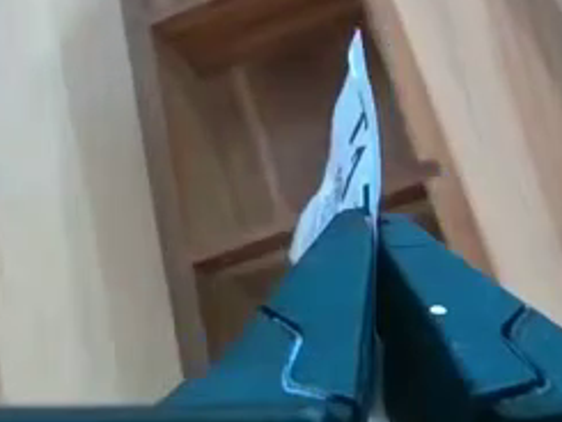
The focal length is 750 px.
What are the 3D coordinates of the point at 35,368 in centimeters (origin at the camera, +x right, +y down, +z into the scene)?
(-8.2, 5.2, 26.0)

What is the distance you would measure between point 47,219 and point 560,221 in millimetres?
177

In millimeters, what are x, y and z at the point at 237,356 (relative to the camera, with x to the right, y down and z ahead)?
(-4, 13, 67)

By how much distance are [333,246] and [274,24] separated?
160 millimetres

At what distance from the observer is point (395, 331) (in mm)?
91

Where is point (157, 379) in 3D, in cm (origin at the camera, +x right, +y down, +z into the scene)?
(-3.9, 5.2, 24.3)

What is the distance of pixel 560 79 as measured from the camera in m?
0.22

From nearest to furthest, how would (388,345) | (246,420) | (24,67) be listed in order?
(246,420) → (388,345) → (24,67)

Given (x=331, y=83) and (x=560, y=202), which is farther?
(x=331, y=83)

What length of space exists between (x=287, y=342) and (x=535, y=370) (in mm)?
22

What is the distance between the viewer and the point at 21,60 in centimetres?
30.5

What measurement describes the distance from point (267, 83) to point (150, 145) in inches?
2.34

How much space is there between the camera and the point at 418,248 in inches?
3.65

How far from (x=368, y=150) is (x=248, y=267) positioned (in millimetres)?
98

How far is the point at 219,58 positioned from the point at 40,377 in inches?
4.78

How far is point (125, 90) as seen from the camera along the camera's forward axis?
0.28 meters

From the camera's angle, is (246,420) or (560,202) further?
(560,202)

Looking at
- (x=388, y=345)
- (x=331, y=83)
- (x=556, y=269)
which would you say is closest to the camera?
(x=388, y=345)

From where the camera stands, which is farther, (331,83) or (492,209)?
(331,83)

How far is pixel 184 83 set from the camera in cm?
23.8

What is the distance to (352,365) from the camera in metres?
0.07

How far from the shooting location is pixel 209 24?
0.23 metres

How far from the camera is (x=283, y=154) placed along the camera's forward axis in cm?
24.8
